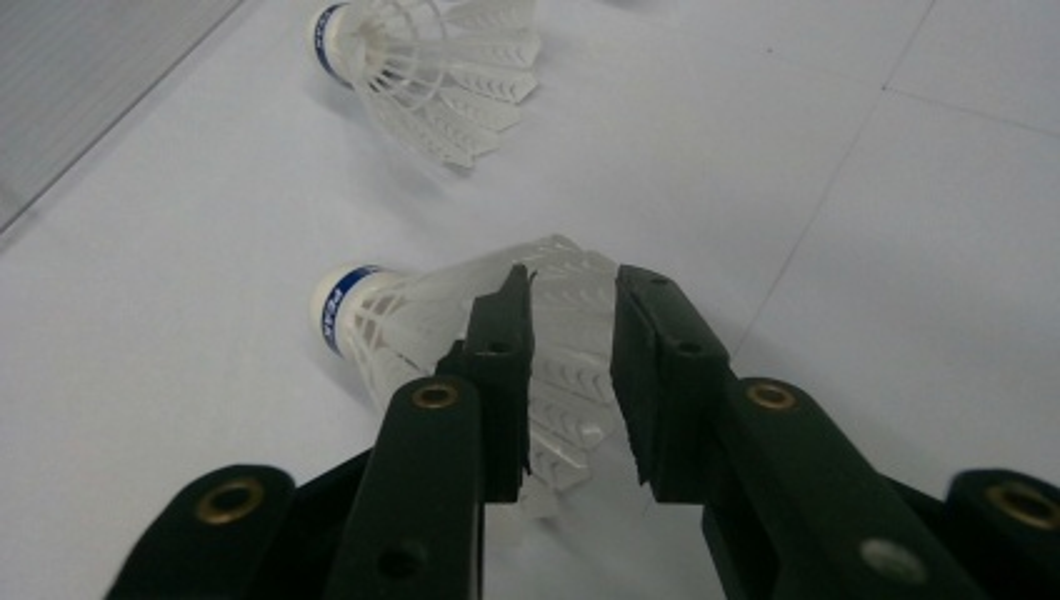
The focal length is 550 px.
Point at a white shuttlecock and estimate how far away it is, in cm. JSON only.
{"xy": [431, 58], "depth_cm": 19.5}
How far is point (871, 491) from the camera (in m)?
0.06
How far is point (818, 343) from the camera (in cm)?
13.0
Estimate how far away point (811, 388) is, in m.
0.13
